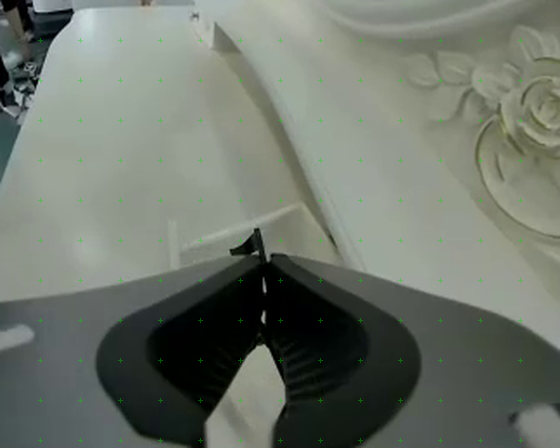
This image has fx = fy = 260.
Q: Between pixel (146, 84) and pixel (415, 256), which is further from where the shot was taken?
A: pixel (146, 84)
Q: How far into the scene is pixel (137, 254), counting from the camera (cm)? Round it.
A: around 22 cm
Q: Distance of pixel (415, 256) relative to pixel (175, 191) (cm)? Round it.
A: around 22 cm
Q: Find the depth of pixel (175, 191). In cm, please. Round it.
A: around 25 cm
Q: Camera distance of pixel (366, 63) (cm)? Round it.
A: around 24 cm
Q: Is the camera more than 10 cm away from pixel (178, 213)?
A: yes
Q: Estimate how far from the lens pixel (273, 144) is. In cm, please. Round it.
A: around 32 cm
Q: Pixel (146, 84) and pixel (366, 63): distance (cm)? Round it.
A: around 32 cm
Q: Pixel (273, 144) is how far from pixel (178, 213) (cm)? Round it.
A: around 15 cm
